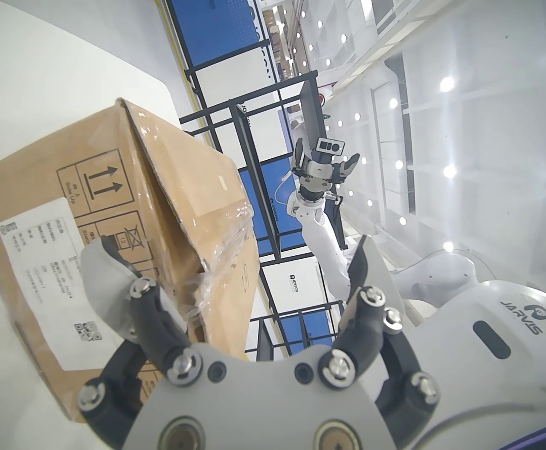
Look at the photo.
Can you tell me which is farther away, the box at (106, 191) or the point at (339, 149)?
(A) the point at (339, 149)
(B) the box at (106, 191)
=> (A) the point at (339, 149)
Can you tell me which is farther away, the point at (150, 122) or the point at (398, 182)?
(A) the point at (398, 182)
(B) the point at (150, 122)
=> (A) the point at (398, 182)
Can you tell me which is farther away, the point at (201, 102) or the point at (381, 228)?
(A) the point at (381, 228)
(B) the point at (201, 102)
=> (A) the point at (381, 228)
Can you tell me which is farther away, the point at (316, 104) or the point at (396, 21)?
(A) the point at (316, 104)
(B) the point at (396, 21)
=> (B) the point at (396, 21)
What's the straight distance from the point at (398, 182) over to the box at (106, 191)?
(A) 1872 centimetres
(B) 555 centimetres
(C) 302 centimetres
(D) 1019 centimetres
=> (B) 555 centimetres
